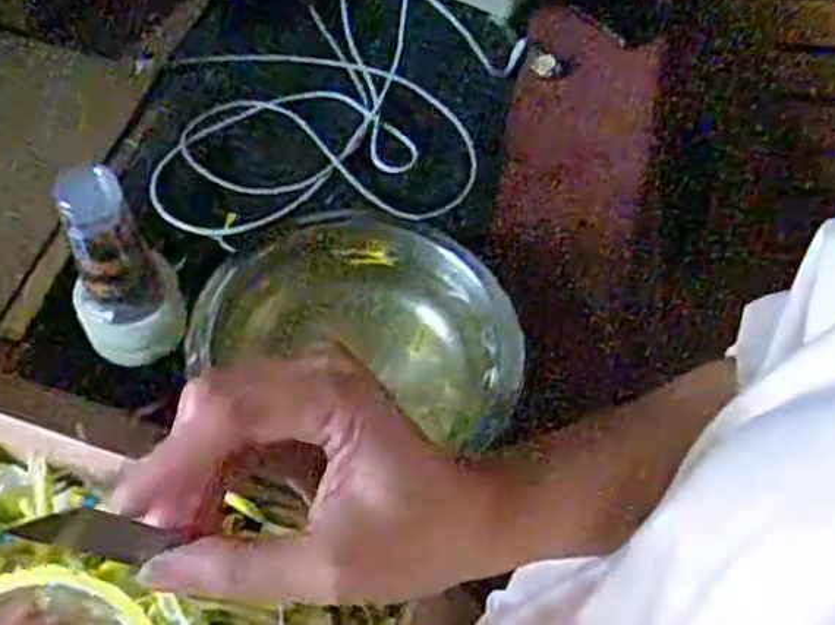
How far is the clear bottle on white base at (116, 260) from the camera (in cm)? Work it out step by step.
Opposite edges: (82, 164), (149, 364)
True span ≈ 14.7 cm
Apparent span = √((149 - 82)² + (364 - 164)²) = 211 px
Focal length ≈ 890 px
Distance = focal length × true span / apparent span = 890 × 14.7 / 211 = 62.0 cm
